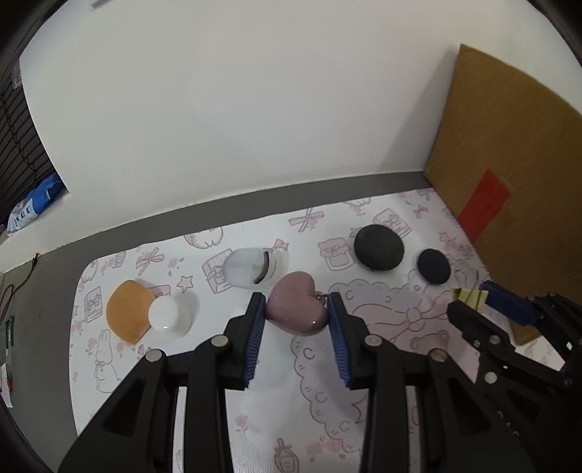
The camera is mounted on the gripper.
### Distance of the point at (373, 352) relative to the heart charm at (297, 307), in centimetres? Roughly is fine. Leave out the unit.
5

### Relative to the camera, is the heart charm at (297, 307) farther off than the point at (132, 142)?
no

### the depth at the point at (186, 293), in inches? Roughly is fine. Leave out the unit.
8

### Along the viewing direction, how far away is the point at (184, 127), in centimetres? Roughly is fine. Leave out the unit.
19

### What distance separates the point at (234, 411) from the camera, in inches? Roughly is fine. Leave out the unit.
5

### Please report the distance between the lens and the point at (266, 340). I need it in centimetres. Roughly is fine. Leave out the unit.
17

